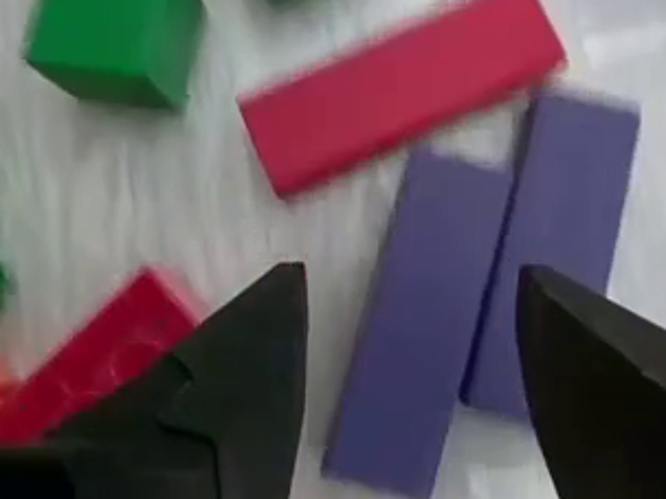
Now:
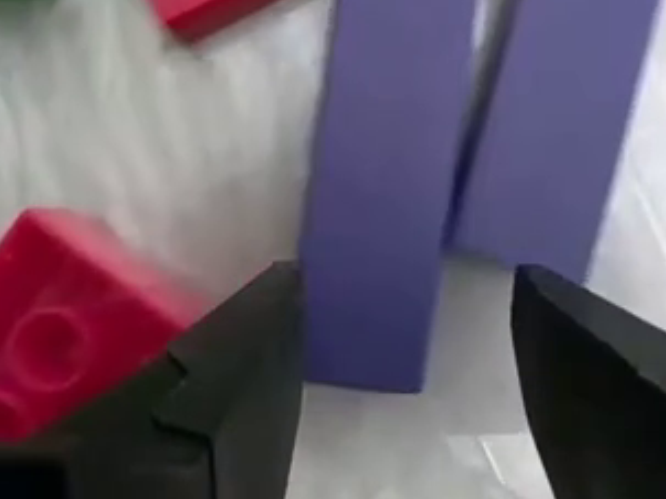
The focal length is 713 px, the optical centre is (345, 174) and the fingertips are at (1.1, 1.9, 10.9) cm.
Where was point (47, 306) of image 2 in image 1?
[145, 339]
